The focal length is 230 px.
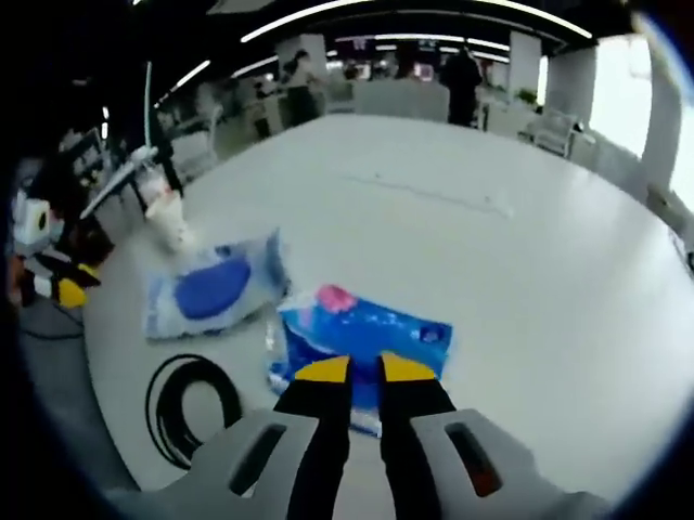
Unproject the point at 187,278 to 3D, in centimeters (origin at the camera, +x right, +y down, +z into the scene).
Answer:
(-21.3, 3.1, 22.9)

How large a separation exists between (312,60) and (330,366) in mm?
3829

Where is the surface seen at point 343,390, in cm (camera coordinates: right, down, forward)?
(-0.5, 4.8, 7.1)

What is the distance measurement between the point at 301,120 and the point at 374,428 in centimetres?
365.7

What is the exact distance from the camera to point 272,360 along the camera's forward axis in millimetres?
171

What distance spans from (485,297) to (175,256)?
0.424 m

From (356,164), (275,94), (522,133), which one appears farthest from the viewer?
(275,94)

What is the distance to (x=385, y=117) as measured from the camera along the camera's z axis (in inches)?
32.23

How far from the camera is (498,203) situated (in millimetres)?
319

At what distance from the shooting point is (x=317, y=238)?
0.281 meters

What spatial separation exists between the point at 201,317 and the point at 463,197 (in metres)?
0.391

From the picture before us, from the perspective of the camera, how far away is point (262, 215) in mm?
334

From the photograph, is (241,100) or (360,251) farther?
(241,100)

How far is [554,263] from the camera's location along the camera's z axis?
0.716 ft

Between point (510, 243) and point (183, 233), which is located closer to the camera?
point (510, 243)

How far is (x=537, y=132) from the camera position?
186.0cm

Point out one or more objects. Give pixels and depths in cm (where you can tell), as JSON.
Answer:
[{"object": "cable", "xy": [195, 401]}, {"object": "small blue tissue pack", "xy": [358, 341], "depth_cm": 16.5}, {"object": "blue-pad packet", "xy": [211, 287], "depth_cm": 21.7}]

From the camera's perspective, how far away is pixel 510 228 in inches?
10.78
